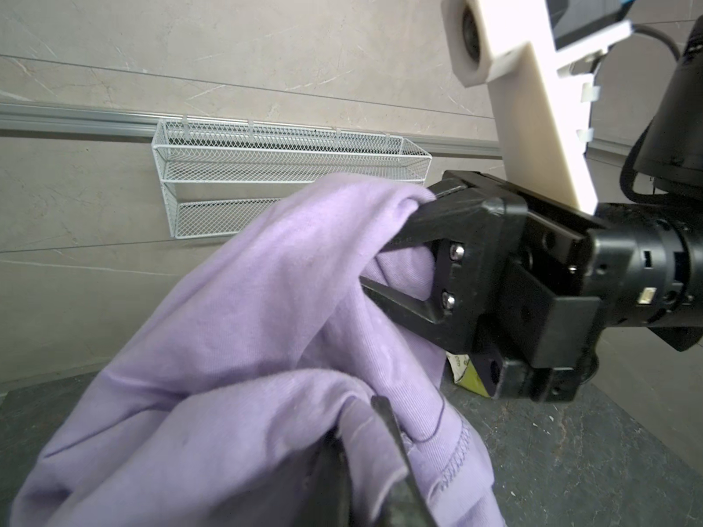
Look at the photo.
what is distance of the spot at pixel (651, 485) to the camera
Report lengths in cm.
About 50.8 cm.
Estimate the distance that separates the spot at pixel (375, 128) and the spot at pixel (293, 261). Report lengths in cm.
That's roughly 55.6 cm.
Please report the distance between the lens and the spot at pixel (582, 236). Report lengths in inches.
It's about 3.5 in away.
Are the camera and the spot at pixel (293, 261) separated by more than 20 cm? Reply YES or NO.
NO
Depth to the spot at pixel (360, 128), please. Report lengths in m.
That's 0.586 m.
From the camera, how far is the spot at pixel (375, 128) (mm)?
Around 597 mm.
